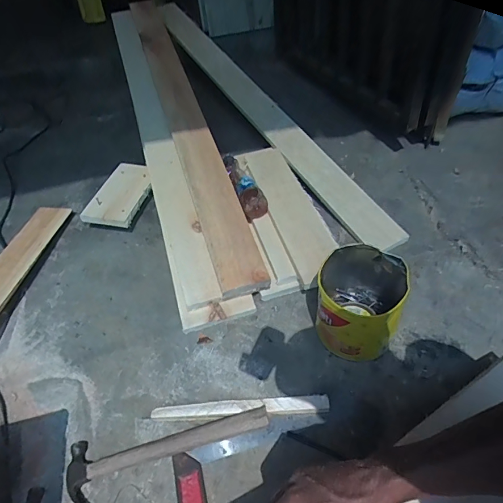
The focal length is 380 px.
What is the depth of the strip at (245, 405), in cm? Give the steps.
Edge pixels: (151, 413), (329, 403)
Real size: about 30.1 cm
Apparent size = sqrt((329 - 151)^2 + (413 - 403)^2) = 178 px
Distance from the camera = focal length * real size / apparent size = 380 * 30.1 / 178 = 64.3 cm
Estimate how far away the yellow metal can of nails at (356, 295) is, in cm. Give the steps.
Edge pixels: (361, 243), (361, 361)
Real size: about 21.0 cm
Apparent size = 361 - 243 = 118 px
Distance from the camera = focal length * real size / apparent size = 380 * 21.0 / 118 = 67.6 cm
